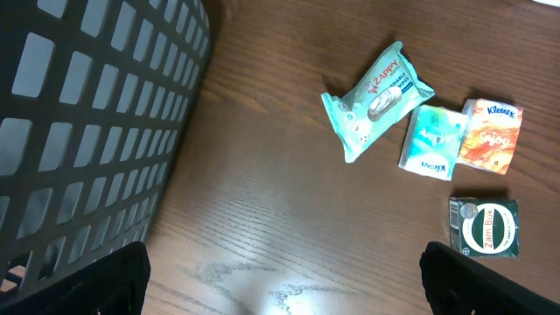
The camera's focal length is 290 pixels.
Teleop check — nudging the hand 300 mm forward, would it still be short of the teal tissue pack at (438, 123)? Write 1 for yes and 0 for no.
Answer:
0
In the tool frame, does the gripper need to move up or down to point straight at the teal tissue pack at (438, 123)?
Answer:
down
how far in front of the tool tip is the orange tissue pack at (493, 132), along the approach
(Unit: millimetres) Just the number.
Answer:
209
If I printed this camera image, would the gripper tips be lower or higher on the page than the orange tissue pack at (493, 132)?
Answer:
lower
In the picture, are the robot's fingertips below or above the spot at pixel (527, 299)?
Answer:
above
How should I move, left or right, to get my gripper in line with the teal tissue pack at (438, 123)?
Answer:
right
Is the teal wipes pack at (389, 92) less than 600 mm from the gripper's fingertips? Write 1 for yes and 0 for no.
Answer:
1
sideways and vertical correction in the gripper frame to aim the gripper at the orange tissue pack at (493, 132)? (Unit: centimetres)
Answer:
right: 22.3; down: 3.5
